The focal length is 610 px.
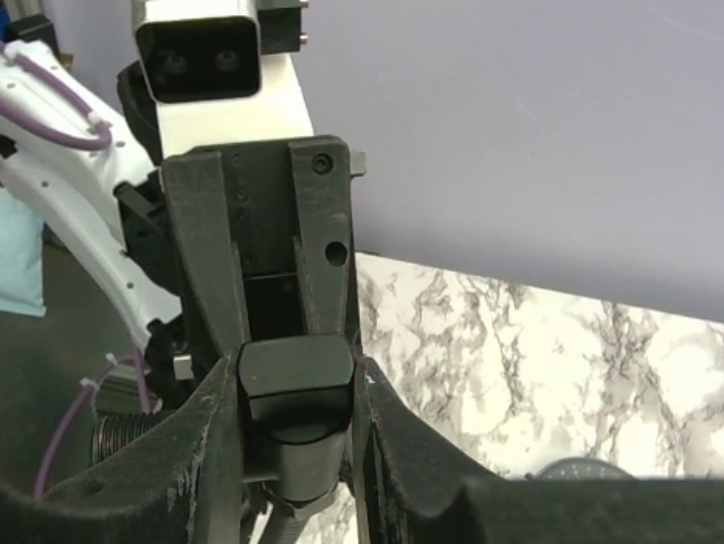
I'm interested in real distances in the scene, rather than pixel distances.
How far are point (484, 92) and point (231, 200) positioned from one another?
1.465 feet

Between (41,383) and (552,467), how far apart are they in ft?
1.634

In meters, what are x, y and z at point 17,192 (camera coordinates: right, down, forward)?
(-0.287, -0.066, 0.491)

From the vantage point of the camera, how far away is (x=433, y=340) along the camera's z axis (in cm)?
67.4

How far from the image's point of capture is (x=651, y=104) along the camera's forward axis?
0.596 meters

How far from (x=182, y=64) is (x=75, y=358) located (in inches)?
18.84

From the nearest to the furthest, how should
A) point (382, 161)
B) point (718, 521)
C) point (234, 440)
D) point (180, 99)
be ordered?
point (718, 521) → point (234, 440) → point (180, 99) → point (382, 161)

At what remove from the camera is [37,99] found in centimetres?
40.1

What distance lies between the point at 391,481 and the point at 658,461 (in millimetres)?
623

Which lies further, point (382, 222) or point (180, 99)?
point (382, 222)

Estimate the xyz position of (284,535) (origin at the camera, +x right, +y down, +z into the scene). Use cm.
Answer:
(-2.4, 8.2, 18.4)

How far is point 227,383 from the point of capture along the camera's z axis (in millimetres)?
123

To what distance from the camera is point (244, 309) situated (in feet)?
0.675

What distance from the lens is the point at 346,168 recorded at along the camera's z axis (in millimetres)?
221

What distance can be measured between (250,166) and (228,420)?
13.6cm

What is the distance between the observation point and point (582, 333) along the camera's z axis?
0.703m

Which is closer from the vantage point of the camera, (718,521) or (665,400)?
(718,521)

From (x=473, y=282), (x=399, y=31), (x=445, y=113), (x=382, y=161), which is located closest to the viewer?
(x=399, y=31)

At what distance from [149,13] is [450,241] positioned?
0.594 metres

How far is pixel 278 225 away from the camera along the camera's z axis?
23.4 centimetres

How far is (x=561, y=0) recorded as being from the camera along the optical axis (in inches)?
21.30

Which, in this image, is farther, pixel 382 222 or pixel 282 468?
pixel 382 222

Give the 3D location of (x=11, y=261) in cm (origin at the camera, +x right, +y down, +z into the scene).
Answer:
(-36.3, -1.1, 60.8)
